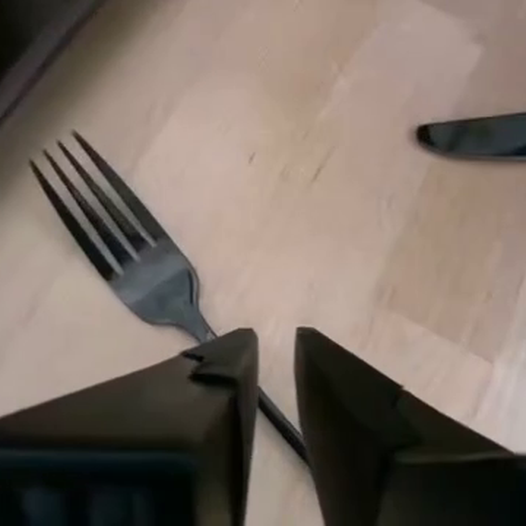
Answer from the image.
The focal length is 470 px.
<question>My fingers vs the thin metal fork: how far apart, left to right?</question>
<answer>1.4 inches to the left.</answer>
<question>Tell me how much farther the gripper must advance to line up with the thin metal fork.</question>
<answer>Approximately 2.0 inches.</answer>
